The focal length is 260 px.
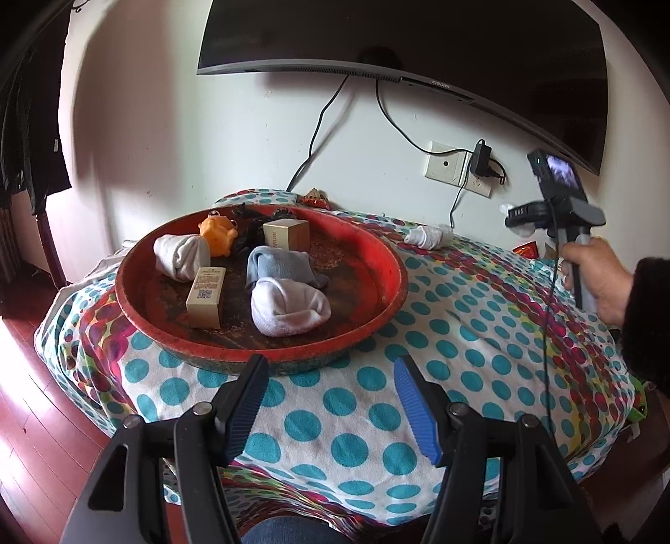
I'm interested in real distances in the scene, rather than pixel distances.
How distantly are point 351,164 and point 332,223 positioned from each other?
21.4 centimetres

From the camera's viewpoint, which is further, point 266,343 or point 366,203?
point 366,203

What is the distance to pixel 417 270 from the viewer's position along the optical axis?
0.37 m

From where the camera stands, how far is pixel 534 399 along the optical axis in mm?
182

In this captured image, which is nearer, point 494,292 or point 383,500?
point 383,500

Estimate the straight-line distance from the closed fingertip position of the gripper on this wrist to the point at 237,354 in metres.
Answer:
0.06

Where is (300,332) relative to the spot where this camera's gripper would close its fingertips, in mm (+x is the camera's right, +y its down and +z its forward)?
(-24, 1, 79)

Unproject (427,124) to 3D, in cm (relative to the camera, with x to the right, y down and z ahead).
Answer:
(21.1, -35.6, 44.6)

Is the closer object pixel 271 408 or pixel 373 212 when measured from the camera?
pixel 271 408

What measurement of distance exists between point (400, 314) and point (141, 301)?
282mm

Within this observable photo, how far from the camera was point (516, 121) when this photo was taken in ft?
1.09

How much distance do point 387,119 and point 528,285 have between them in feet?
1.47

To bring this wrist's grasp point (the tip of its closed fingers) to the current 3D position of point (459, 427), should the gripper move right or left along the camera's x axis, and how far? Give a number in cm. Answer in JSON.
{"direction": "right", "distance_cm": 4.1}

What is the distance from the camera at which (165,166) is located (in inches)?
21.73

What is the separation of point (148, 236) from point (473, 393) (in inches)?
15.98

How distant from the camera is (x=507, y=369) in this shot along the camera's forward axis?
0.22 m

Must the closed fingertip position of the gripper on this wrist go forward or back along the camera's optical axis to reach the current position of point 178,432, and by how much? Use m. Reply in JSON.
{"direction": "back", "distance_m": 0.072}

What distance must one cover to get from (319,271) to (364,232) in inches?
3.76

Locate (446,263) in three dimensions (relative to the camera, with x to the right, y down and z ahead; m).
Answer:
(0.201, -0.044, 0.414)

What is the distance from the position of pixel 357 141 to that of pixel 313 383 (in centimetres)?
50.1

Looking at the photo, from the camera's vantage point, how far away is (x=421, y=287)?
32.9 cm

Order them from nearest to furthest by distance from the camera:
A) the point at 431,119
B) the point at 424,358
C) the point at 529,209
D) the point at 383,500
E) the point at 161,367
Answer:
the point at 383,500 → the point at 161,367 → the point at 424,358 → the point at 529,209 → the point at 431,119

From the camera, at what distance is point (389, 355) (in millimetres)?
223

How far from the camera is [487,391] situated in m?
0.19

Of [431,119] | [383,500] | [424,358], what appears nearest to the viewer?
[383,500]

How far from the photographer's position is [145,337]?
189 mm

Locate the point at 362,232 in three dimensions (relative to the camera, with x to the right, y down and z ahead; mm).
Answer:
(47, -82, 367)
